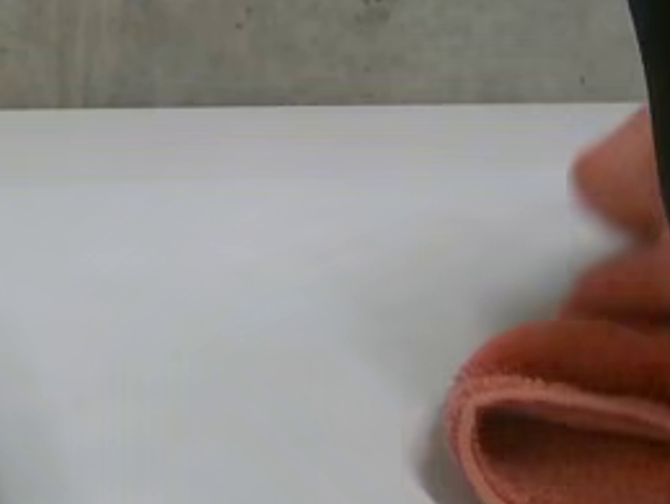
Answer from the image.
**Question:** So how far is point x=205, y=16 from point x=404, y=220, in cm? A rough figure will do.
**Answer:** 24

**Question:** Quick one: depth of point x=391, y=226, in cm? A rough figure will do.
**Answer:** 51

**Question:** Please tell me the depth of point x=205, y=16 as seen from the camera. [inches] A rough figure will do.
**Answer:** 26

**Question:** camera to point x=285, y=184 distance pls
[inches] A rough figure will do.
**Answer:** 22

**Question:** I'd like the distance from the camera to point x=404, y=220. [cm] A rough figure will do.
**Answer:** 52

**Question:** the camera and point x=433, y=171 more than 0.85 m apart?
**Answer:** No.

